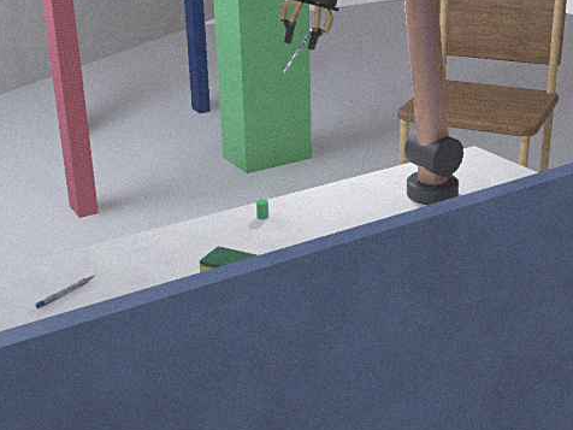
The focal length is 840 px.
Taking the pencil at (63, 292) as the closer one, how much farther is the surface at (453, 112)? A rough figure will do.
Roughly 1.3 m.
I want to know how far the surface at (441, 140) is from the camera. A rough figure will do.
Roughly 1.5 m.
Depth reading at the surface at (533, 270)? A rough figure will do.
Roughly 0.8 m.
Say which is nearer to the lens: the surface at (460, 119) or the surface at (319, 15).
The surface at (319, 15).
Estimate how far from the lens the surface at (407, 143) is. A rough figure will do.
Roughly 1.5 m.
